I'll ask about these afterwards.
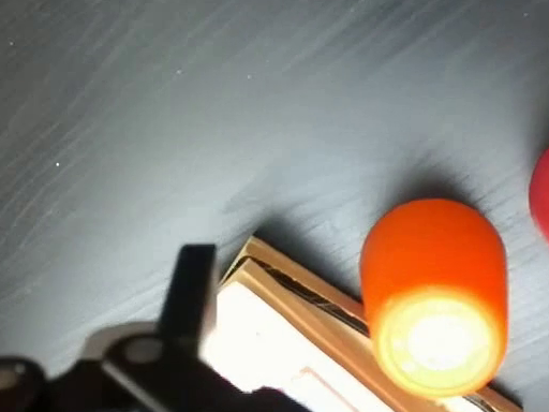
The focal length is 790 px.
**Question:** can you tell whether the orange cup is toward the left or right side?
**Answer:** Right

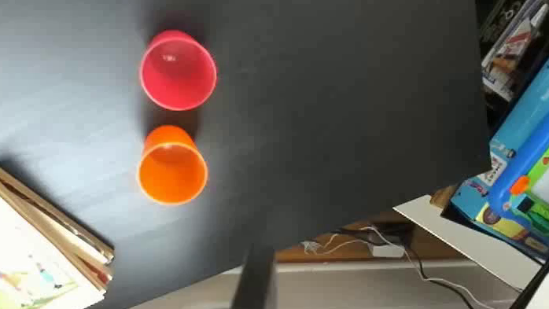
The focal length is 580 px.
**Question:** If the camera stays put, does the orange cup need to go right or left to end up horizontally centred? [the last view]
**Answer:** Right

